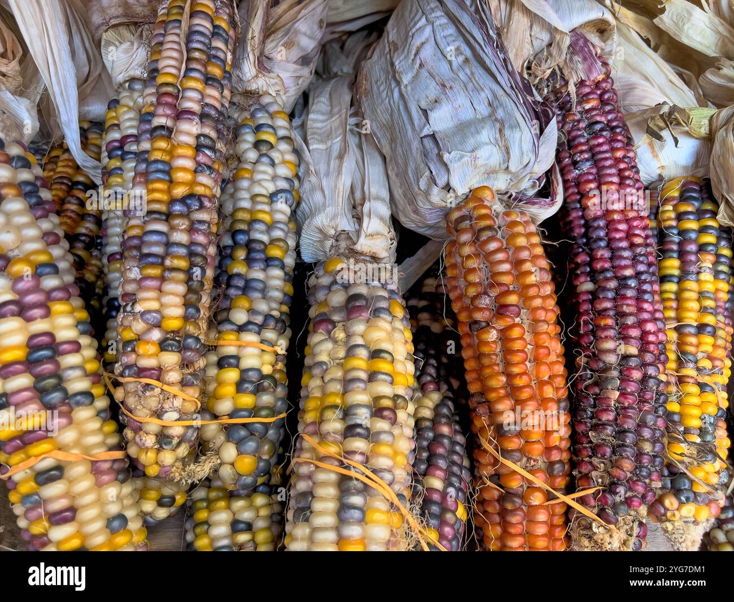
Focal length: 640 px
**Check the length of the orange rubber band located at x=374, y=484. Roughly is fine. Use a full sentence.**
In real life, the orange rubber band located at x=374, y=484 is about 6 cm long.

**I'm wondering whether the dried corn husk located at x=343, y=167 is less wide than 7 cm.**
Yes.

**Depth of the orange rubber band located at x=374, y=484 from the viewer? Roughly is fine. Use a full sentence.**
In this image, the depth of the orange rubber band located at x=374, y=484 is roughly 22 cm.

